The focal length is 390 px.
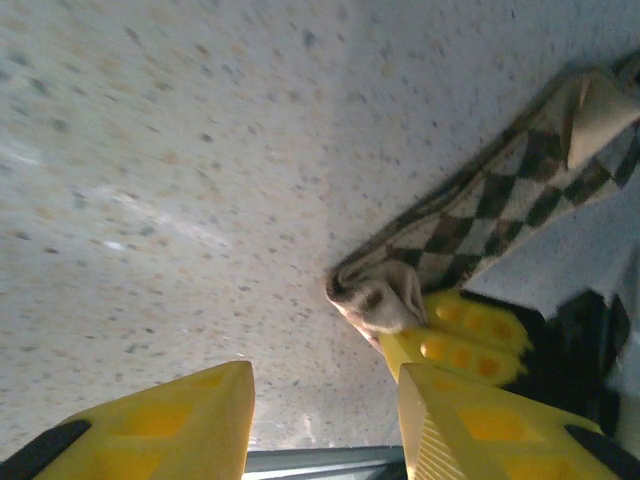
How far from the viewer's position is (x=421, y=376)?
80mm

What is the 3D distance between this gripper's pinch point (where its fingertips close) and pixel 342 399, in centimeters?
18.4

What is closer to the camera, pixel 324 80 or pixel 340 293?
pixel 324 80

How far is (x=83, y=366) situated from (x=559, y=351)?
0.196m

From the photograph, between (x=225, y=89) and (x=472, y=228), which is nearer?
(x=225, y=89)

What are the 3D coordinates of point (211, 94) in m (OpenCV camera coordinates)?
(-0.029, -0.039, 0.105)

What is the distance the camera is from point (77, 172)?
0.331 feet

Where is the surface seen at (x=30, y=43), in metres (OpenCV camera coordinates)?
(-0.061, -0.041, 0.082)

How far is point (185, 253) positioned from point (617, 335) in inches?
7.34

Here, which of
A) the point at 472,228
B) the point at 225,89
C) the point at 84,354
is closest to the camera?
the point at 225,89

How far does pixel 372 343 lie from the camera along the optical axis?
21.1 cm

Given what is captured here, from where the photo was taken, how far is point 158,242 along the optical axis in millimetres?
124

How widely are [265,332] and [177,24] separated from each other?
128mm

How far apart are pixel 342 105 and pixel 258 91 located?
29 millimetres

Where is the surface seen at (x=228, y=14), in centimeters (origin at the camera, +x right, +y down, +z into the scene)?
(-2.3, -5.6, 9.5)

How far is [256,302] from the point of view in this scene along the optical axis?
16.3 centimetres

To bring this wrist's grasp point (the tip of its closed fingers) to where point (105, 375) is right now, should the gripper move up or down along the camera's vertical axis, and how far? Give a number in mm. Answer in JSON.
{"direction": "down", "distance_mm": 18}

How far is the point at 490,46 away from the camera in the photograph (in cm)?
13.9

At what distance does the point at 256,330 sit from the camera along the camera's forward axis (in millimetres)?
174

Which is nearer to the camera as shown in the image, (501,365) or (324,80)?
(324,80)

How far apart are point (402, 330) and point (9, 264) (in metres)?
0.151

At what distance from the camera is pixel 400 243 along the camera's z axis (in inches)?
6.85

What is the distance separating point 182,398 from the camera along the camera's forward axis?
0.071 metres

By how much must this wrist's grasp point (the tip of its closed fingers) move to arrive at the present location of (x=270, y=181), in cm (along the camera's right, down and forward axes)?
(-1.8, -5.4, 3.7)

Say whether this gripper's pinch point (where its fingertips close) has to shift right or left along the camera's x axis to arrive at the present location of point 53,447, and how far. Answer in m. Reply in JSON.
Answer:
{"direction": "left", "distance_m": 0.040}

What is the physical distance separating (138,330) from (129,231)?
0.045 m

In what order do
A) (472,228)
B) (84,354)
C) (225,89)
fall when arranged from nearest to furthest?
(225,89) → (84,354) → (472,228)
